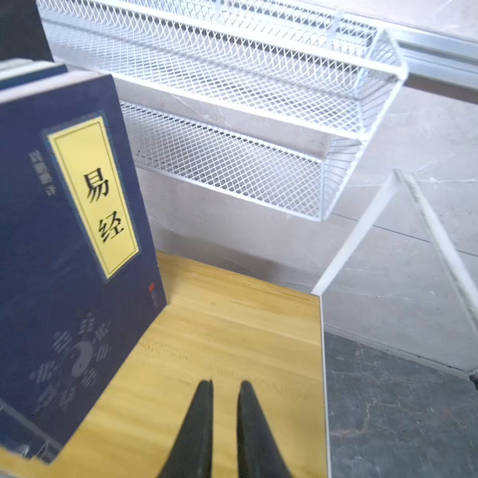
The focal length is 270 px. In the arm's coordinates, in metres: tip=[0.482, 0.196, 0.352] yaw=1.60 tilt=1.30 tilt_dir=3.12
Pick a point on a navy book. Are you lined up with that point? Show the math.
Navy book: at (12, 296)
Spot straight below the gripper: (189, 468)
Error right in the picture: about -0.097 m
Error up in the picture: about 0.043 m
Picture right, in the arm's axes = (cos(yaw), sin(yaw)) = (cos(1.60), sin(1.60)) = (-0.029, 1.000)
Picture up, in the arm's axes = (-sin(yaw), cos(yaw)) = (-1.000, -0.029)
Move = error right * picture right + error up * picture up = -0.097 * (-0.029, 1.000) + 0.043 * (-1.000, -0.029) = (-0.040, -0.098) m
New position = tip + move = (0.482, 0.196) + (-0.040, -0.098) = (0.442, 0.098) m
Distance to move = sqrt((-0.040)^2 + (-0.098)^2) = 0.106 m
Lined up (within 0.02 m)? 0.106 >= 0.02, so no
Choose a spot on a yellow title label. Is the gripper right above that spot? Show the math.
Yellow title label: at (81, 148)
Spot straight below the gripper: (189, 468)
Error right in the picture: about -0.077 m
Error up in the picture: about 0.097 m
Picture right, in the arm's axes = (cos(yaw), sin(yaw)) = (cos(1.60), sin(1.60)) = (-0.029, 1.000)
Picture up, in the arm's axes = (-sin(yaw), cos(yaw)) = (-1.000, -0.029)
Move = error right * picture right + error up * picture up = -0.077 * (-0.029, 1.000) + 0.097 * (-1.000, -0.029) = (-0.095, -0.080) m
New position = tip + move = (0.482, 0.196) + (-0.095, -0.080) = (0.387, 0.116) m
Distance to move = sqrt((-0.095)^2 + (-0.080)^2) = 0.124 m
Lined up (within 0.02 m)? 0.124 >= 0.02, so no
